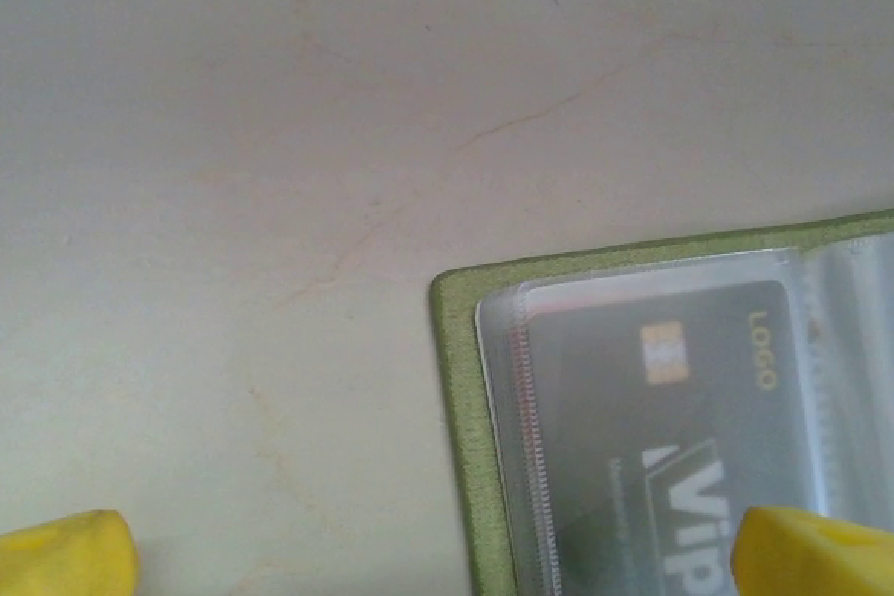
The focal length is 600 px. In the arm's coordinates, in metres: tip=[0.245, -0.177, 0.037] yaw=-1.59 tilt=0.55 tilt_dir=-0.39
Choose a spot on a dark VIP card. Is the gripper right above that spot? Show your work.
Dark VIP card: at (651, 456)
Going straight down, the gripper lands at: (408, 507)
Gap right in the picture ≈ 0.043 m
Gap up in the picture ≈ 0.010 m
Picture right, in the arm's axes = (cos(yaw), sin(yaw)) = (cos(-1.59), sin(-1.59)) = (-0.019, -1.000)
Picture up, in the arm's axes = (-sin(yaw), cos(yaw)) = (1.000, -0.019)
Move = gap right × picture right + gap up × picture up = 0.043 × (-0.019, -1.000) + 0.010 × (1.000, -0.019) = (0.009, -0.043) m
Target = tip + move = (0.245, -0.177) + (0.009, -0.043) = (0.254, -0.220) m
Distance to move = √(0.009² + (-0.043)²) = 0.044 m
Lined up (within 0.02 m)? 0.044 ≥ 0.02, so no
